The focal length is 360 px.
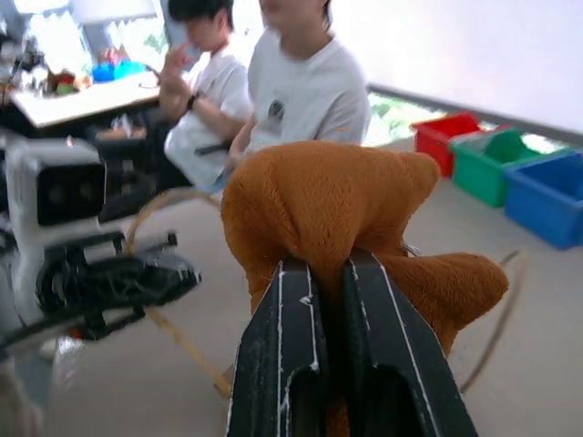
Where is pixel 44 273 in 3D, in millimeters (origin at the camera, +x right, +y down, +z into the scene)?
(-126, 29, 184)

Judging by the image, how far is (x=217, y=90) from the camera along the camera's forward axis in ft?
3.855

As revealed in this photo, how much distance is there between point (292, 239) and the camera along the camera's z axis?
91mm

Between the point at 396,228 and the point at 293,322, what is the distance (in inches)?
2.19

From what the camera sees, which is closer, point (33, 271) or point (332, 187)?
point (332, 187)

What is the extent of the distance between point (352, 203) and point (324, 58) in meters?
0.822

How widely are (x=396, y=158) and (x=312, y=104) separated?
0.781 meters

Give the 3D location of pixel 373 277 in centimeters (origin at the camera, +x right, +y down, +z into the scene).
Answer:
(1.9, 1.3, 7.7)

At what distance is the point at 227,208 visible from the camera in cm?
10.4

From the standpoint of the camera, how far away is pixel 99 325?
0.649 ft

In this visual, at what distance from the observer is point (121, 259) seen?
0.207m

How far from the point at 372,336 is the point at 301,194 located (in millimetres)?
41

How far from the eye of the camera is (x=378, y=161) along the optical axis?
102mm

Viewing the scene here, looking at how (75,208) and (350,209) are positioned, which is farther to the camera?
(75,208)

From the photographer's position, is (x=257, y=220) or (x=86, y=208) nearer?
(x=257, y=220)

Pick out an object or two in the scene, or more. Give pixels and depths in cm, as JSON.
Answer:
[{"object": "plush toy", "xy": [319, 195], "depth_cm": 9.1}]

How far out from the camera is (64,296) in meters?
0.188

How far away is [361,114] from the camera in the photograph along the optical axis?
84.3 cm
